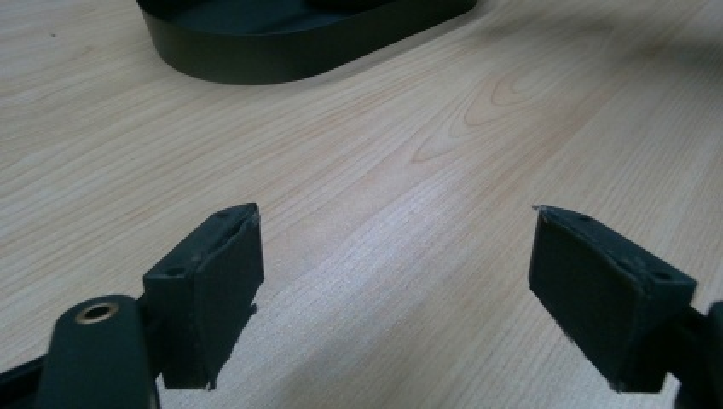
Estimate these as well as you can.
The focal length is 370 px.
(1) Estimate depth: the spot at pixel x=242, y=282. Give it in millimeters.
Solution: 83mm
(2) depth from camera for the spot at pixel x=618, y=82
Give it in millimeters.
Solution: 251mm
(3) What is the true 3D distance from the spot at pixel x=645, y=34 to the spot at pixel x=587, y=230, in millimeters?
Solution: 329mm
(4) Could you estimate how far the spot at pixel x=587, y=230 is from the camera, in millimeters?
Solution: 76mm
(5) What is the distance between the camera and the spot at pixel x=474, y=307, in millimeters?
Solution: 138mm
(6) I want to know how far the spot at pixel x=703, y=285 is from the camera. Give it in millimeters.
Solution: 148mm
(7) How far is the spot at pixel x=568, y=357 from me, looking through this camera, in millimeters?
Solution: 127mm
